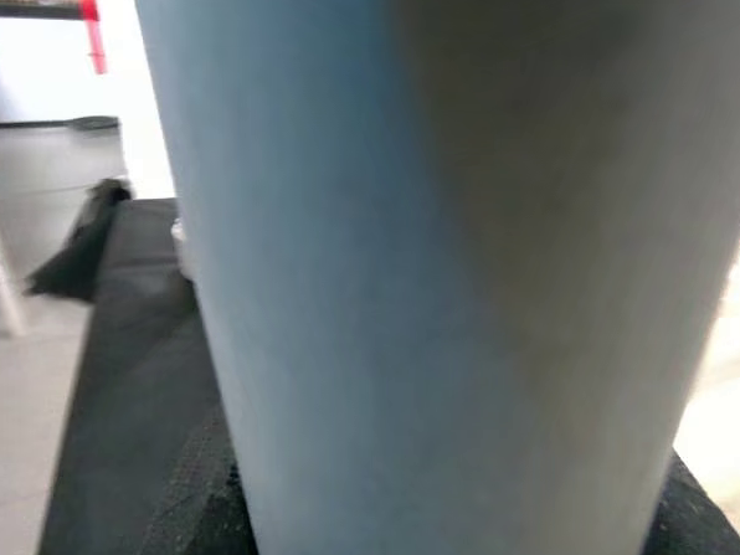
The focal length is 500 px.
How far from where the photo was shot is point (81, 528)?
0.668 ft

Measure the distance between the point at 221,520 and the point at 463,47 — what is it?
0.060m

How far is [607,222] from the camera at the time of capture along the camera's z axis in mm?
43

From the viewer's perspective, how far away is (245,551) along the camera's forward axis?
63 mm

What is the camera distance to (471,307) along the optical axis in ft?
0.149

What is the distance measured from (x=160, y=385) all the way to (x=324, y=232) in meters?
0.253

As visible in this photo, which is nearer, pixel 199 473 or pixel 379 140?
pixel 379 140

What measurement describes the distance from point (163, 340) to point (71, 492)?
0.322 feet

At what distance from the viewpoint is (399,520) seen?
0.057 meters

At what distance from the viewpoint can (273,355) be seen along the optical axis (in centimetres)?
5.3

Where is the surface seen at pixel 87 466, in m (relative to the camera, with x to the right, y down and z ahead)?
(-0.127, 0.085, 0.225)

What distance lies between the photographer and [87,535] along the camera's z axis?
201 millimetres

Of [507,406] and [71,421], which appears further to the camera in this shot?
[71,421]

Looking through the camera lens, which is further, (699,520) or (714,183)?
(699,520)

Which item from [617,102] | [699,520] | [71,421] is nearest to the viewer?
[617,102]

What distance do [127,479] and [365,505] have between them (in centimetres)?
20.5

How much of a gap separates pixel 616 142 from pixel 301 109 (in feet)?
0.083

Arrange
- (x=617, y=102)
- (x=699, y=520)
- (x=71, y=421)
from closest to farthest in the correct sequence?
1. (x=617, y=102)
2. (x=699, y=520)
3. (x=71, y=421)

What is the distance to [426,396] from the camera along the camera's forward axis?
0.162 feet

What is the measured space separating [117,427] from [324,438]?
0.745 ft

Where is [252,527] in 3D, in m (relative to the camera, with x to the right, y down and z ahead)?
(-0.015, 0.032, 0.065)

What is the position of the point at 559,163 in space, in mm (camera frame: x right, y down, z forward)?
(15, -9, 40)

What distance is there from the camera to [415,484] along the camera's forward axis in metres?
0.054
